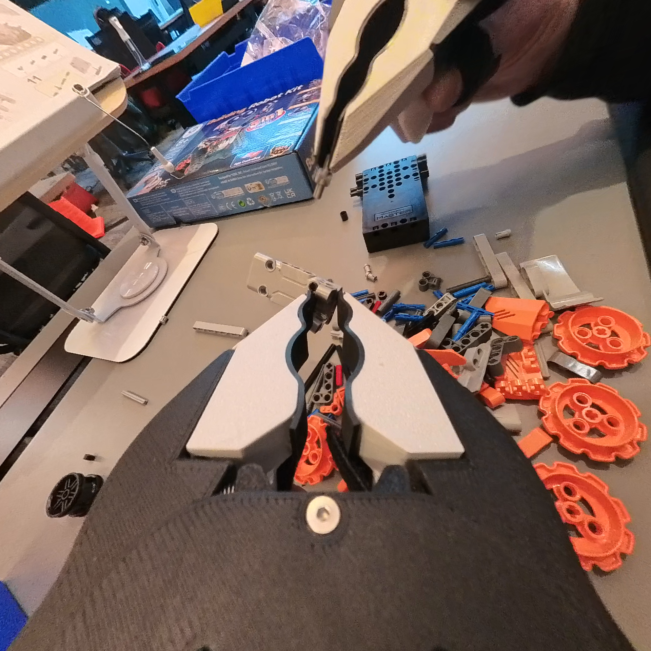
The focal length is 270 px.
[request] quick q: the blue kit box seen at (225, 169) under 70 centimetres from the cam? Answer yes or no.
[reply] Yes.
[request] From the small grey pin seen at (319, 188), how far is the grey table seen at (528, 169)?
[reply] A straight line from the small grey pin seen at (319, 188) to the grey table seen at (528, 169) would be 22.3 centimetres long.
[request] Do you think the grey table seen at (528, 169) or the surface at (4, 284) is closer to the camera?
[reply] Looking at the grey table seen at (528, 169) and the surface at (4, 284), what sits nearer the lens is the grey table seen at (528, 169).
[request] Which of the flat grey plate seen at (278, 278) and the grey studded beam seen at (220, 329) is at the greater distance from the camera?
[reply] Between the grey studded beam seen at (220, 329) and the flat grey plate seen at (278, 278), the one that lies farther from the camera is the grey studded beam.
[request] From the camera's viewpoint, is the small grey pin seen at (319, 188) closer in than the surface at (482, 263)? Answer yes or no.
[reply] Yes.
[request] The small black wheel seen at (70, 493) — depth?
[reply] The camera sees the small black wheel seen at (70, 493) at a depth of 21.4 centimetres.
